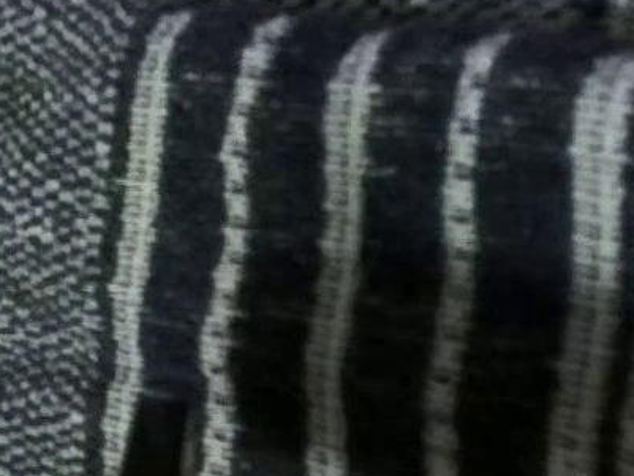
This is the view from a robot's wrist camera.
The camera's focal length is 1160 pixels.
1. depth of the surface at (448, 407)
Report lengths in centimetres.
approximately 17.1 cm
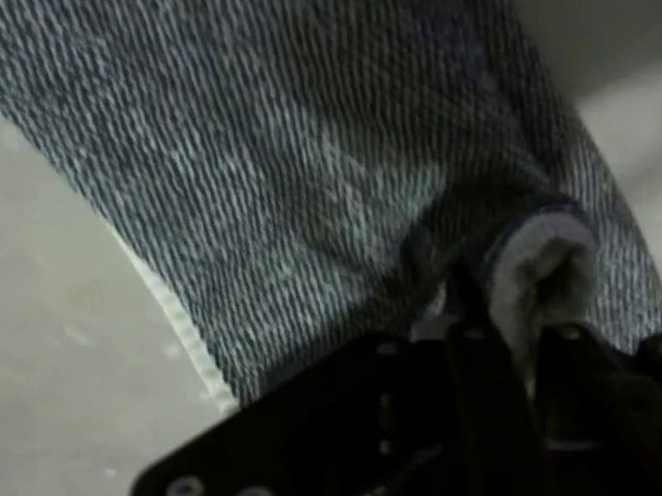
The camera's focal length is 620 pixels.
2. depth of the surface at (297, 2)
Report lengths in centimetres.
approximately 18.7 cm
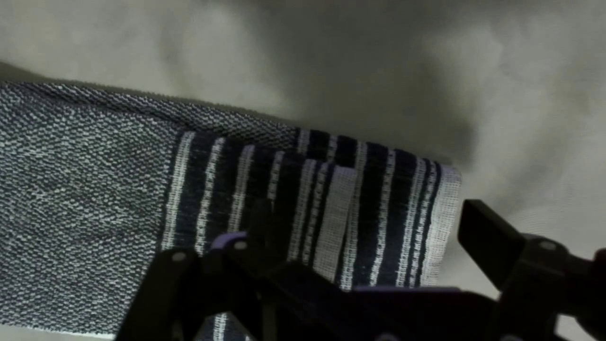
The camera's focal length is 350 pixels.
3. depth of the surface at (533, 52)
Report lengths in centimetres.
approximately 25.2 cm
